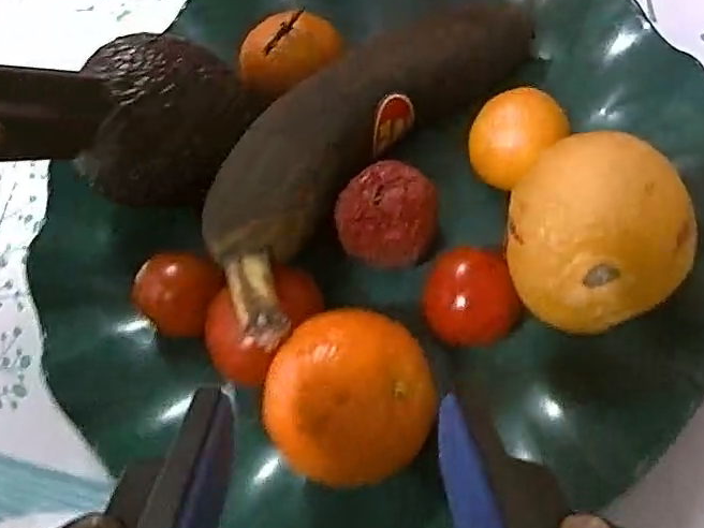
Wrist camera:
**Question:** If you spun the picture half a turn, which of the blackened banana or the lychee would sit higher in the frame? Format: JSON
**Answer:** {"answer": "the lychee"}

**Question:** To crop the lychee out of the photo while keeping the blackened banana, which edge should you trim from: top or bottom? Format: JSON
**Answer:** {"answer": "bottom"}

